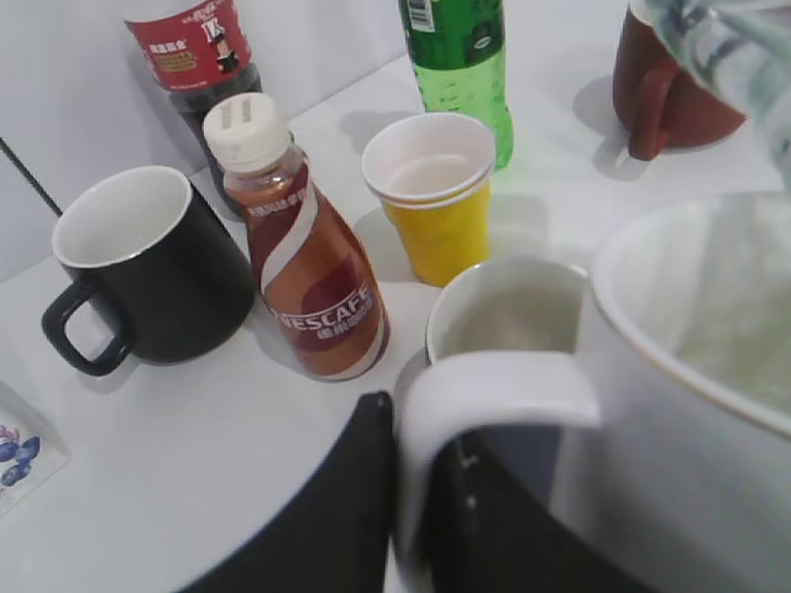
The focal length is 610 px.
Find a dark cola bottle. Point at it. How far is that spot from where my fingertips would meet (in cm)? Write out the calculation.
Where the fingertips would meet: at (407, 434), depth ≈ 12.0 cm
Dark cola bottle: at (192, 51), depth ≈ 34.3 cm
Forward = object depth - fingertip depth = 34.3 - 12.0 = 22.3 cm
Right of the fingertips ≈ -11.6 cm
Down from the fingertips ≈ -15.7 cm
Total distance = √(forward² + right² + down²) = √(22.3² + (-11.6)² + (-15.7)²) = 29.6 cm
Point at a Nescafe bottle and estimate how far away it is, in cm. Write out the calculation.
Position in the image: (303, 247)
Opposite edges: (251, 260), (336, 212)
Size in pixels = √((336 - 251)² + (260 - 212)²) = 98 px
Actual size ≈ 4.5 cm
Depth = focal length × actual size / size in pixels = 610 × 4.5 / 98 = 28.0 cm
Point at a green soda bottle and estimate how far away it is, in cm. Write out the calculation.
Position in the image: (457, 56)
Opposite edges: (418, 87), (505, 80)
Size in pixels = √((505 - 418)² + (87 - 80)²) = 87 px
Actual size ≈ 5.4 cm
Depth = focal length × actual size / size in pixels = 610 × 5.4 / 87 = 37.9 cm
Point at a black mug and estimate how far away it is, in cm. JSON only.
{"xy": [137, 264], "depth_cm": 31.6}
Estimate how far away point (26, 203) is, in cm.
43.8
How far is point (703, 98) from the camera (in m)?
0.37
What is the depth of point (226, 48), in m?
0.35
